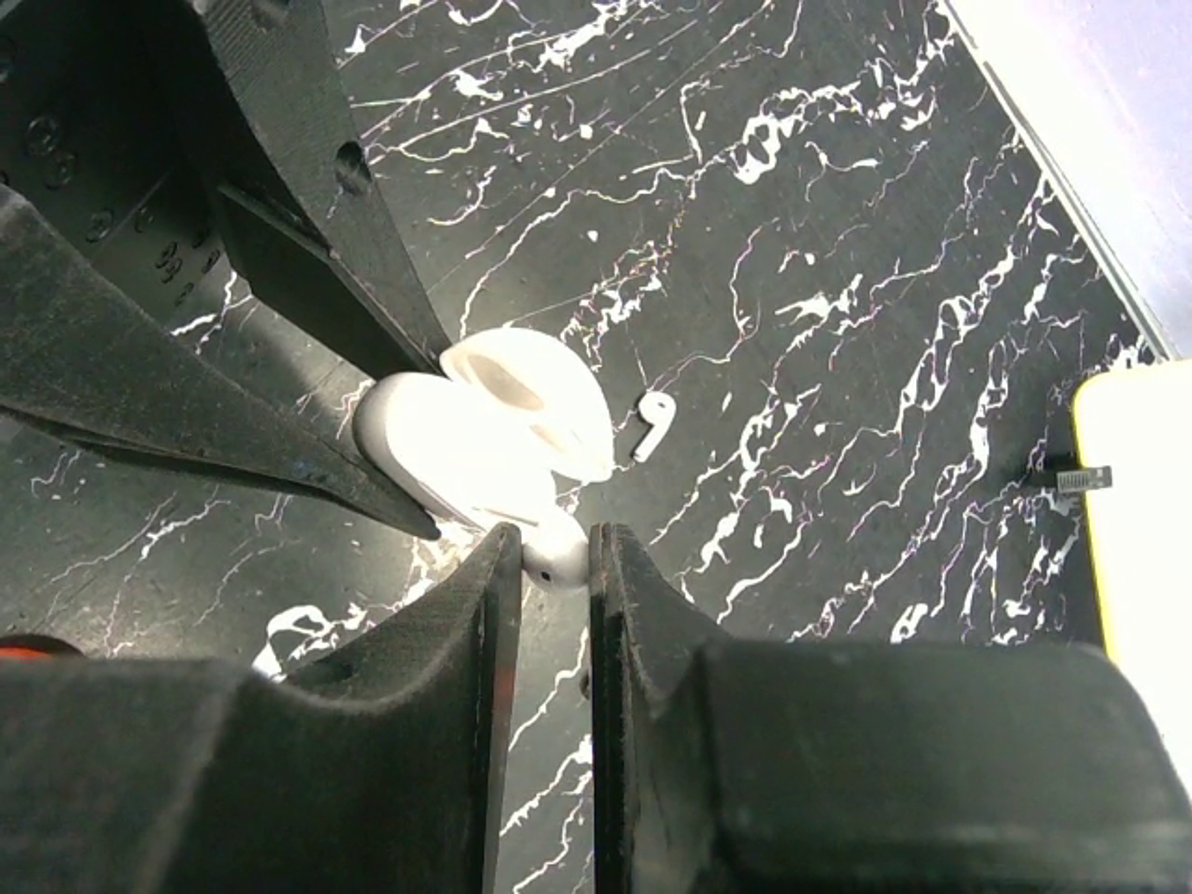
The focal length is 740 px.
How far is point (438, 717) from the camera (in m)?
0.053
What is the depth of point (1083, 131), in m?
0.474
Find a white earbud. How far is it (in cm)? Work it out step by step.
Position in the image: (656, 408)
Endpoints: (651, 453), (658, 392)
Span in the image = sqrt((658 - 651)**2 + (453 - 392)**2) = 61 px
Real span ~ 2.8 cm
Depth = focal length * real span / span in the image = 740 * 2.8 / 61 = 34.0 cm
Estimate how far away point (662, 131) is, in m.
0.354
